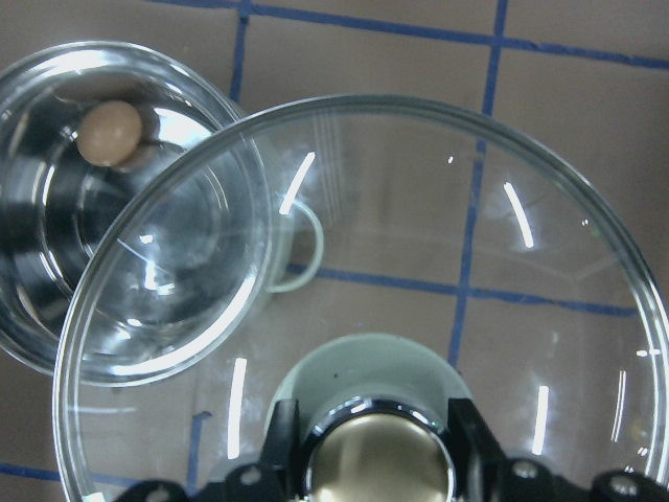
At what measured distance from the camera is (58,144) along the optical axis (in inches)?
15.35

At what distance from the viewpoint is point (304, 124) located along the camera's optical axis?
198mm

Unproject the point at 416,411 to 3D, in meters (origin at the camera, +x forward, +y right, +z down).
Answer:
(0.136, 0.022, 0.045)

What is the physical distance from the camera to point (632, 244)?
187 mm

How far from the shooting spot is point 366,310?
47.7 cm

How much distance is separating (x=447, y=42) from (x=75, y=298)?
1.318 ft

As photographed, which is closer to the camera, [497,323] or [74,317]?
[74,317]

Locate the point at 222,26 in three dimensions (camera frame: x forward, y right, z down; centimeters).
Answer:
(45.6, -10.8, -21.1)

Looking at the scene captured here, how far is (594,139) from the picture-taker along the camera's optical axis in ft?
1.52

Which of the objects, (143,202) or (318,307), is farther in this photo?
(318,307)

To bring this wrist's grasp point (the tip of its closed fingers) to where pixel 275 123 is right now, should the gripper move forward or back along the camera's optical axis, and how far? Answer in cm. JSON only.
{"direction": "forward", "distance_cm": 3.0}

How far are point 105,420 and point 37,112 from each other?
0.896 ft

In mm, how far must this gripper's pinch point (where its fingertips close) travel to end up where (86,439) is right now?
120

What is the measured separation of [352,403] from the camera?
139mm

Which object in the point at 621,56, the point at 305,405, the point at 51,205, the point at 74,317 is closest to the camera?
the point at 305,405

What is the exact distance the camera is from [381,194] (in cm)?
46.8

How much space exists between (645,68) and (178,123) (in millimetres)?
433

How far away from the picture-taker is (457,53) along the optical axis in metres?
0.46

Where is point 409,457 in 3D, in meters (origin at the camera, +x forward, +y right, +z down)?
(0.132, 0.020, 0.056)

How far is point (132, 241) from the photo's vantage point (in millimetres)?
196

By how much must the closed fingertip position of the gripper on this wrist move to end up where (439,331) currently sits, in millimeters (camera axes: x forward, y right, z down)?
(319, 90, 21)

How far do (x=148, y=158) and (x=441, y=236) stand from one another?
0.28 meters

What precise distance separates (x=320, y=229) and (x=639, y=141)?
31.6 centimetres

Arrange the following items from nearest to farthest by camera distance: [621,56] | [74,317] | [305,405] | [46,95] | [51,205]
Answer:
1. [305,405]
2. [74,317]
3. [46,95]
4. [51,205]
5. [621,56]

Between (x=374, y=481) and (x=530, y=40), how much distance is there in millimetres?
453

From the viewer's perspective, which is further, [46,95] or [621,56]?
[621,56]

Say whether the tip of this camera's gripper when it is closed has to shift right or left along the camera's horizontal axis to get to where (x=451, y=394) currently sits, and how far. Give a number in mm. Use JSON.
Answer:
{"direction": "right", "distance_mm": 24}
